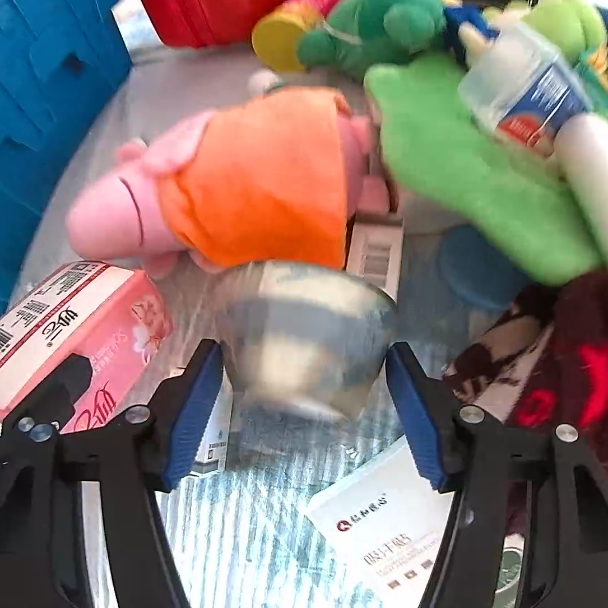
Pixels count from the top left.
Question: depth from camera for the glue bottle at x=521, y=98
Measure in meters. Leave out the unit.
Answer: 0.118

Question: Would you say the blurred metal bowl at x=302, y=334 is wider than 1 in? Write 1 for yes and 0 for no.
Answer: 1

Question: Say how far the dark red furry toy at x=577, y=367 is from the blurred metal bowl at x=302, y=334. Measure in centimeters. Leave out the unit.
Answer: 9.9

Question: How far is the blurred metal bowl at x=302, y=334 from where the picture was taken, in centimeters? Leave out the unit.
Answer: 9.4

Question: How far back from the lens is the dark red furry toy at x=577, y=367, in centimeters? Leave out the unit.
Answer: 8.8

